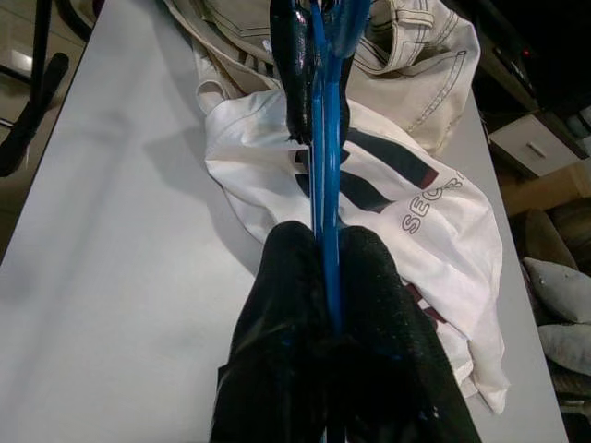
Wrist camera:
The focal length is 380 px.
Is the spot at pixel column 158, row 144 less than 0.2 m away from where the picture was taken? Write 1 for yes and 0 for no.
0
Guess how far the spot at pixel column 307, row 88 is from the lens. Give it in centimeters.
Around 14.3 cm.
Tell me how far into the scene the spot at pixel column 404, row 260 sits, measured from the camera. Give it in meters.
About 0.348 m.
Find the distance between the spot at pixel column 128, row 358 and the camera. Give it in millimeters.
It's 232 mm away.
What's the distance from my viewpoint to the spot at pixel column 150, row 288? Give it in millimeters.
Maybe 256 mm.
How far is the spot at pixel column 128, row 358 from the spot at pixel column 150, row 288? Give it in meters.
Estimated: 0.046 m.
